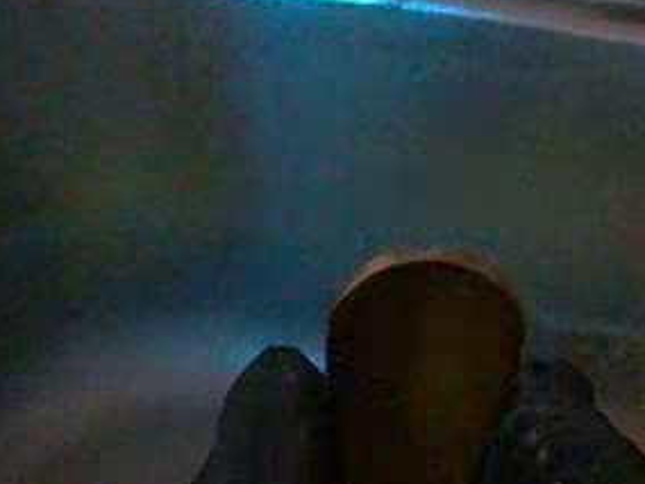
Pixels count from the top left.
depth margin the spot at 148,278 over the spot at 564,410 (centimeters) = 26.8
the spot at 264,85–the spot at 564,410 distance (centimeters) = 25.6
depth to the spot at 264,85 (centimeters) = 32.7
